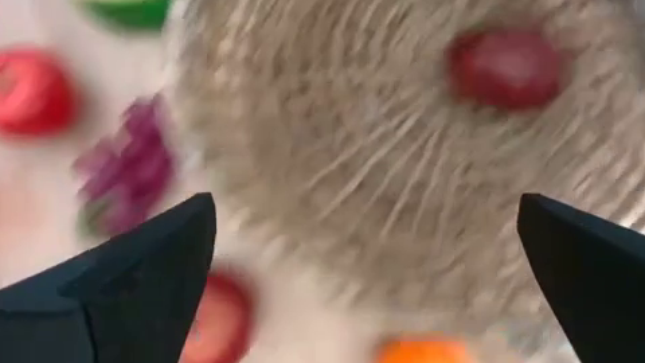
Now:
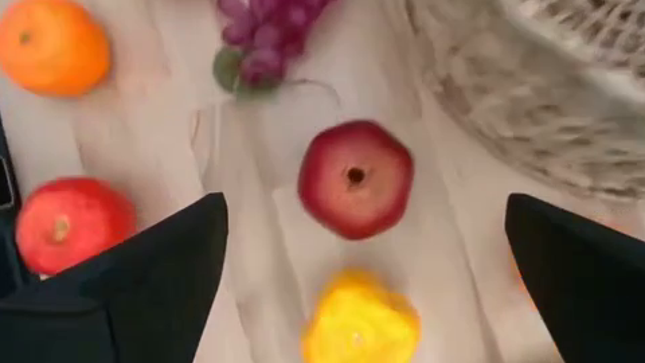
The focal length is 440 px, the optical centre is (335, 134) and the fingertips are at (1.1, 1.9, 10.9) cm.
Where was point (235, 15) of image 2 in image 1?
[88, 176]
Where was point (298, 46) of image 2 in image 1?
[152, 196]
